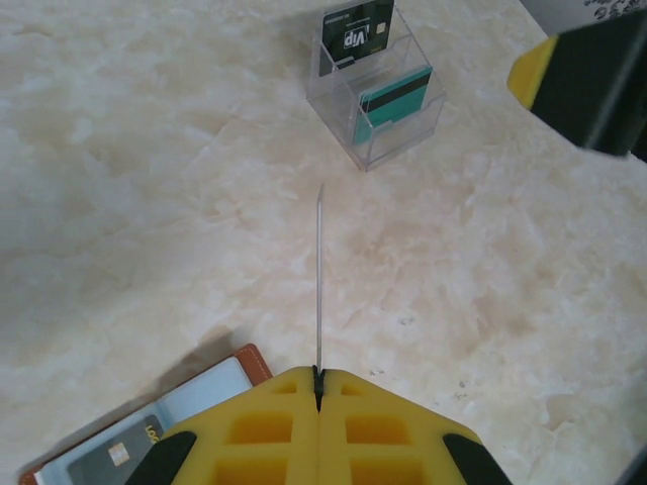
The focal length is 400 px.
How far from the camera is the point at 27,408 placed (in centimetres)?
24.7

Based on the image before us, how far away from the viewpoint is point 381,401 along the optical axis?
7.5 centimetres

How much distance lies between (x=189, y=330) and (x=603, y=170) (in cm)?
51.1

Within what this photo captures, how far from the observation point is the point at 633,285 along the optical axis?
431mm

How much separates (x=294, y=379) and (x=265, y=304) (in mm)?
230

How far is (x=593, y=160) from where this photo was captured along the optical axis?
1.593ft

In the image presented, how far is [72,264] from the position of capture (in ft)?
0.926

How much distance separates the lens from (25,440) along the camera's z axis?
241mm

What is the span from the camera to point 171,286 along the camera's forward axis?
29.6 cm

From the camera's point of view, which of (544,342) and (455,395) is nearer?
(455,395)

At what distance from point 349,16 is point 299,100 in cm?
8.6

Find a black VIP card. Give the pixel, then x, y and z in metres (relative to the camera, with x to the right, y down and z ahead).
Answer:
[357, 29], at (0.037, -0.196, 0.359)

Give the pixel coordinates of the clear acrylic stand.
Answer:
(378, 148)

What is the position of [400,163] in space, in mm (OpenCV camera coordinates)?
(84, -83, 398)

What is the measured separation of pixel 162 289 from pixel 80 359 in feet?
0.226

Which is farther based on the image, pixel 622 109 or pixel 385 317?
pixel 385 317

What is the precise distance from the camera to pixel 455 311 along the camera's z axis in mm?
357

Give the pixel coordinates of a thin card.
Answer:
(317,273)

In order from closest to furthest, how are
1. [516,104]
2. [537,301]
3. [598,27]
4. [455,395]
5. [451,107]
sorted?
[598,27] → [455,395] → [537,301] → [451,107] → [516,104]

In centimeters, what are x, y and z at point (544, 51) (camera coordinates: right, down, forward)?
(11.1, -9.5, 19.2)
